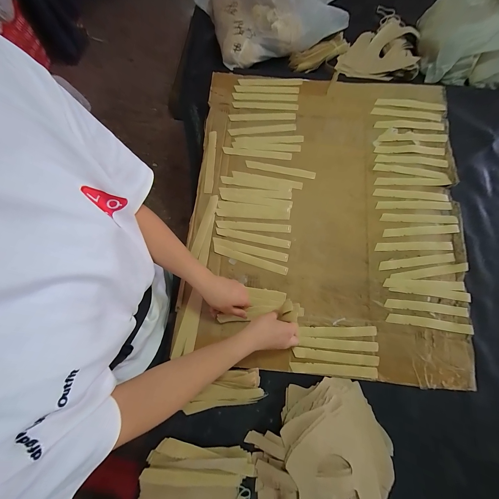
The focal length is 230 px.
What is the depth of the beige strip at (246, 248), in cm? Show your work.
Endpoints: (213, 240), (288, 258)
Actual span: about 17.8 cm
Span in the image = sqrt((288 - 213)^2 + (258 - 240)^2) = 77 px
Depth = focal length * actual span / span in the image = 230 * 17.8 / 77 = 53.2 cm
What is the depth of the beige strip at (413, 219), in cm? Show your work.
Endpoints: (381, 217), (457, 219)
Actual span: about 18.3 cm
Span in the image = sqrt((457 - 381)^2 + (219 - 217)^2) = 76 px
Depth = focal length * actual span / span in the image = 230 * 18.3 / 76 = 55.4 cm
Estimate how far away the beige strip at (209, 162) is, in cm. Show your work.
Endpoints: (211, 131), (207, 193)
Actual span: about 16.0 cm
Span in the image = sqrt((211 - 207)^2 + (193 - 131)^2) = 62 px
Depth = focal length * actual span / span in the image = 230 * 16.0 / 62 = 59.4 cm
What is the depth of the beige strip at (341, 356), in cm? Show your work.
Endpoints: (292, 352), (379, 362)
Actual span: about 18.2 cm
Span in the image = sqrt((379 - 292)^2 + (362 - 352)^2) = 88 px
Depth = focal length * actual span / span in the image = 230 * 18.2 / 88 = 47.6 cm
